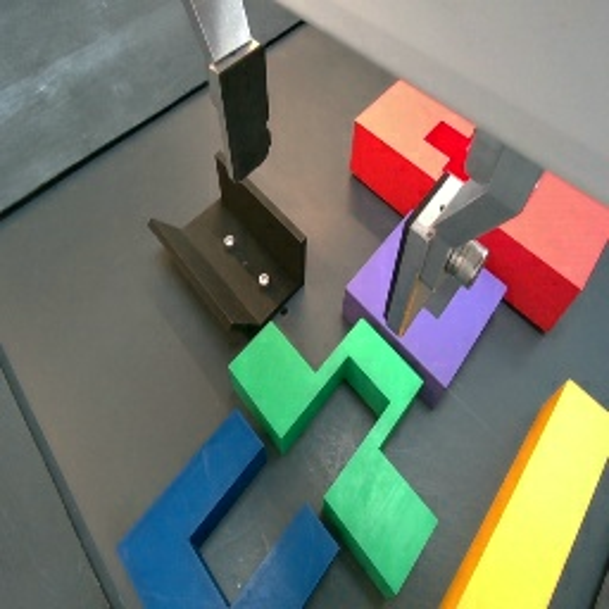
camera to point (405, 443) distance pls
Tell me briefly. 28.8 centimetres, roughly.
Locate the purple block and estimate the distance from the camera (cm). (429, 322), 30.0 centimetres
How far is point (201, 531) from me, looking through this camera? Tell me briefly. Looks like 24.1 centimetres.
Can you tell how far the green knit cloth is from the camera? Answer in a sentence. I can't spot any green knit cloth.
